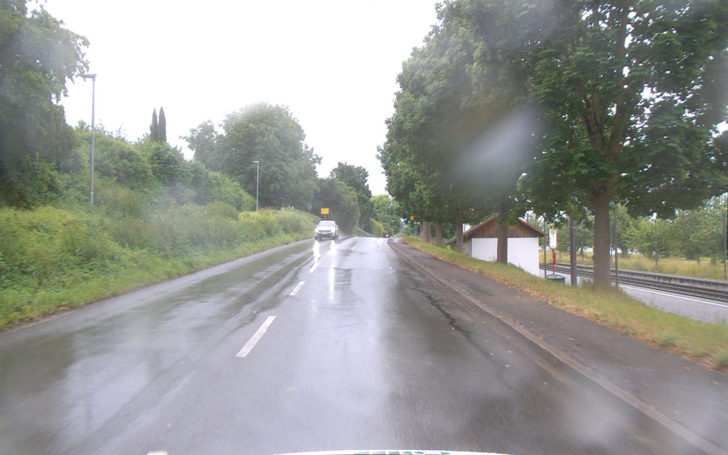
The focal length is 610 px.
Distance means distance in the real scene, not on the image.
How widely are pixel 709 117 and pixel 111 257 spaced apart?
45.7ft

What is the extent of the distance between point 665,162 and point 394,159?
4033 centimetres

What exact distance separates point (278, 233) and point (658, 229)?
125ft

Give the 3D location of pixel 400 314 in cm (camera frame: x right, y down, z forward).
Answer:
(53, 148, 1053)

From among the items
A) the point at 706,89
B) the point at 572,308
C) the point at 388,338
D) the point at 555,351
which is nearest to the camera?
the point at 555,351

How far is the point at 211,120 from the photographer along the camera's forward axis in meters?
75.3

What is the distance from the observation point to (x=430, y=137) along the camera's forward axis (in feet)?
74.3

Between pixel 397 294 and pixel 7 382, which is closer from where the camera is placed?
pixel 7 382

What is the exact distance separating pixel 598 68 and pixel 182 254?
46.8 ft

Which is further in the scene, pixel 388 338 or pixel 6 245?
pixel 6 245

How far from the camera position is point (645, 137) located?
12348mm

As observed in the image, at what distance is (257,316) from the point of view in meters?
9.79

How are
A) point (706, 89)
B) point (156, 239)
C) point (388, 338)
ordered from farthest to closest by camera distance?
1. point (156, 239)
2. point (706, 89)
3. point (388, 338)

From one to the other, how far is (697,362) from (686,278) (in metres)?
42.7

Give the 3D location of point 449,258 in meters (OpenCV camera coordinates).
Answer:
(3.21, 1.35, 24.79)

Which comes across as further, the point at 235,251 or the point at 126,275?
the point at 235,251

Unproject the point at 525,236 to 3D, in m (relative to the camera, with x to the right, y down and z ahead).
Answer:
(11.61, 0.91, 45.75)

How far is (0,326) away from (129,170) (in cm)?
3124

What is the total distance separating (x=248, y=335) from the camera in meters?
8.13

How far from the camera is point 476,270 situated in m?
18.6

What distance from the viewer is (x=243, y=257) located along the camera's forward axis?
25859mm

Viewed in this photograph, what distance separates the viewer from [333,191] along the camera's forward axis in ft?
257

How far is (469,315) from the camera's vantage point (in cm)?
1087
